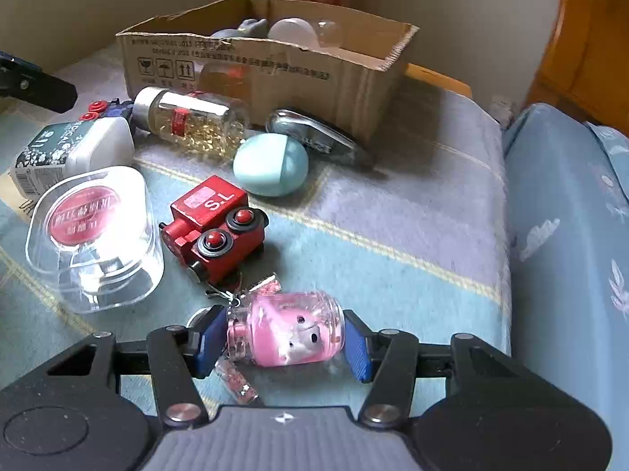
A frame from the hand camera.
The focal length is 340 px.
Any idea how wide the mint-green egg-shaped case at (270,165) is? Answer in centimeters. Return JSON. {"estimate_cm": 5.2}
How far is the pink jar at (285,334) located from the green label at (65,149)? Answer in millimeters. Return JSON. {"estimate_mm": 186}
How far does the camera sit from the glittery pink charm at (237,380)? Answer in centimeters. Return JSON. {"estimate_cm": 13.5}
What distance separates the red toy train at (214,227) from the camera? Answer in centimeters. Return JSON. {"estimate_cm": 17.6}
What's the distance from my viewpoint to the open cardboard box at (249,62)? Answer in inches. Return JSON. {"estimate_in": 9.0}
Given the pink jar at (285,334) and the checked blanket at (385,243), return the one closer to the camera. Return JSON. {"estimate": "pink jar"}
